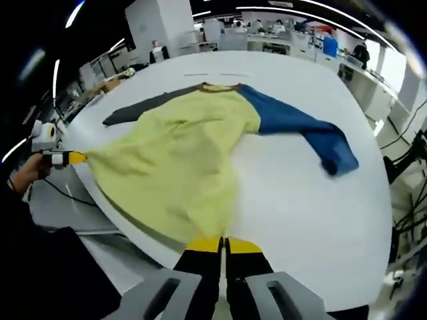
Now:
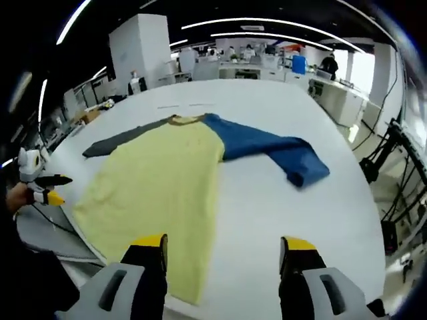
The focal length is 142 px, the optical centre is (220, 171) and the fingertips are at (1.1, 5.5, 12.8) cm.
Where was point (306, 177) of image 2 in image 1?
[339, 166]
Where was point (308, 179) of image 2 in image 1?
[341, 169]
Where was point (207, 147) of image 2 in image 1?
[242, 118]
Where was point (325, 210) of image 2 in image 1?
[350, 203]
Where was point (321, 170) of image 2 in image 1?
[352, 162]
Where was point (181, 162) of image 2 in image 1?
[215, 131]
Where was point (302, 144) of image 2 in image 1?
[336, 131]
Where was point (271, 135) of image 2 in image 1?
[307, 116]
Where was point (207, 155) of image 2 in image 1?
[241, 126]
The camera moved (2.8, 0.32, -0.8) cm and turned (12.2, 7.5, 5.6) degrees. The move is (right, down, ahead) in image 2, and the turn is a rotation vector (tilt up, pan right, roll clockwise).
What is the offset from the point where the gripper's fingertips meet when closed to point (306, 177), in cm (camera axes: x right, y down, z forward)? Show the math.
Match in image 1: (339, 166)
Lens distortion: too large to triangulate
Depth by eye ≈ 20.2 cm
Right of the camera ≈ 13.9 cm
Down from the camera ≈ 1.0 cm
Offset = (right, down, depth) − fingertips = (13.9, 1.0, 20.2) − (1.1, 5.5, 12.8) = (12.8, -4.5, 7.4) cm
Between the fingers? no
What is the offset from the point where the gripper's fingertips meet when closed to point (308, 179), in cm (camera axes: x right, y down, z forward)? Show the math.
Match in image 1: (341, 169)
Lens distortion: too large to triangulate
Depth by eye ≈ 20.3 cm
Right of the camera ≈ 14.5 cm
Down from the camera ≈ 1.4 cm
Offset = (right, down, depth) − fingertips = (14.5, 1.4, 20.3) − (1.1, 5.5, 12.8) = (13.4, -4.1, 7.5) cm
Between the fingers? no
